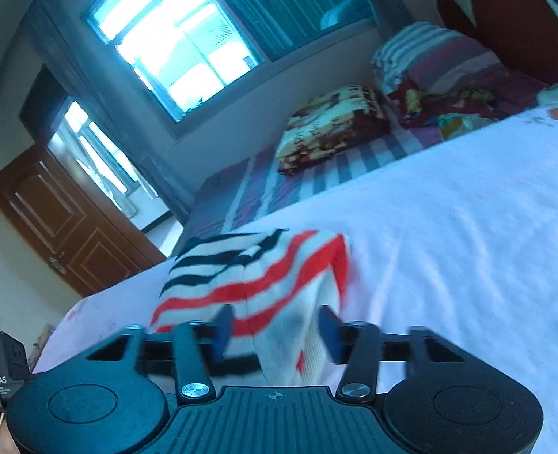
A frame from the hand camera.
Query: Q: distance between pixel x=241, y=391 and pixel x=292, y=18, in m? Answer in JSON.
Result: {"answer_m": 1.92}
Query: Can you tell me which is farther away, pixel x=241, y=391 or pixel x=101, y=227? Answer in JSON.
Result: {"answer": "pixel x=101, y=227"}
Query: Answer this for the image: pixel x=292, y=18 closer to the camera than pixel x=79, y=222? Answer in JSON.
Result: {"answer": true}
